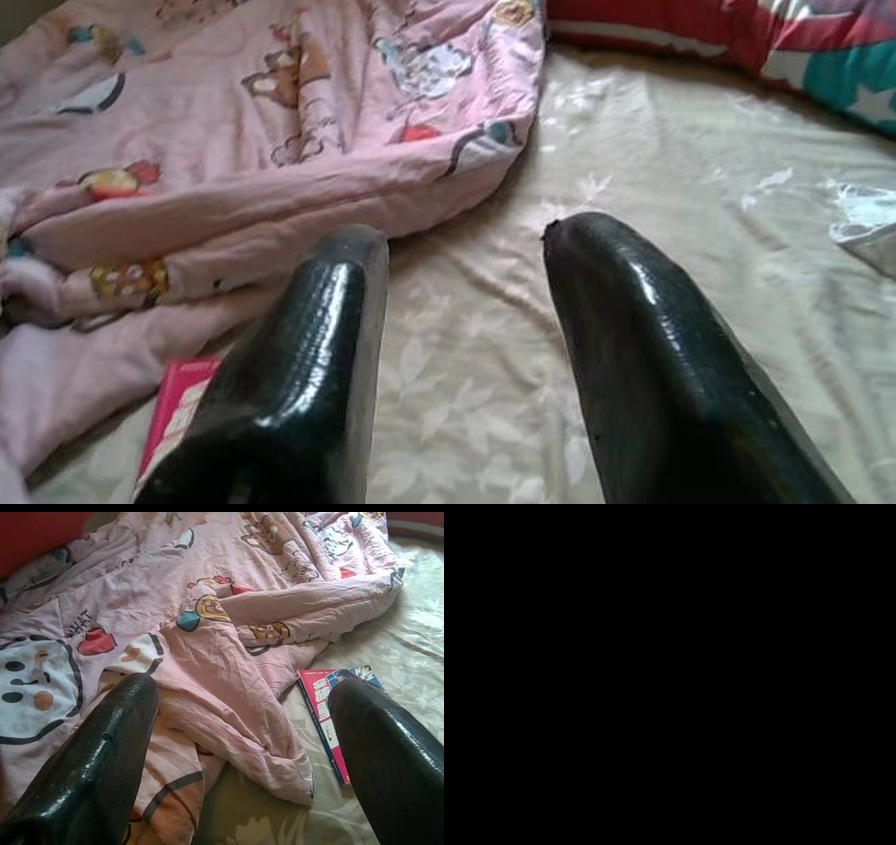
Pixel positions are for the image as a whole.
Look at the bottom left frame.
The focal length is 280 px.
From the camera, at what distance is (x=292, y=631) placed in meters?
0.539

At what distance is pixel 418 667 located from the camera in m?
0.574

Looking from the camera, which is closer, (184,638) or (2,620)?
(184,638)

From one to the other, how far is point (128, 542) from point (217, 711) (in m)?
0.608

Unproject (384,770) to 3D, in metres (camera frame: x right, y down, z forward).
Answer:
(0.041, 0.023, 0.069)

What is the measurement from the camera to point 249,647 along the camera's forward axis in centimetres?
53.4

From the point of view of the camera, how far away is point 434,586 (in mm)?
801

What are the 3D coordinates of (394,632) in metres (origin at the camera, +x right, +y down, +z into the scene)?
(0.405, -0.111, 0.646)

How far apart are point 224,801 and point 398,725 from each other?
34.6 centimetres

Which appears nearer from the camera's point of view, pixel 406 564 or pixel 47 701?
pixel 47 701

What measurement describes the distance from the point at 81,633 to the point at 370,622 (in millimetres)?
634

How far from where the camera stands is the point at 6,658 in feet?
1.434

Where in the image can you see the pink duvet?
(209, 603)

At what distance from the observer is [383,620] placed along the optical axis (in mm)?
673

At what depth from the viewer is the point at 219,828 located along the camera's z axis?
36.9cm

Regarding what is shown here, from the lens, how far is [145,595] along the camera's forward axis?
608 mm

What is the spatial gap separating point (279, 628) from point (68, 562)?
21.43 inches

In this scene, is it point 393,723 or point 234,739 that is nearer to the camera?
point 393,723
